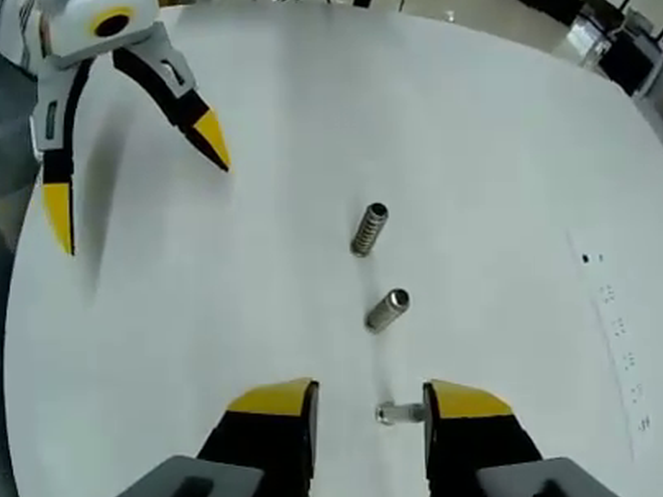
I need to know which of point column 522, row 59 and point column 156, row 358 is farther from the camera.

point column 522, row 59

Which would the camera see as farther away: point column 286, row 120 or point column 422, row 491?

point column 286, row 120

Could you check if point column 476, row 410 is closer to the camera than 2 in? Return a boolean.

false

Order point column 155, row 28 and point column 309, row 48 by distance to the camera: which is closest?

point column 155, row 28

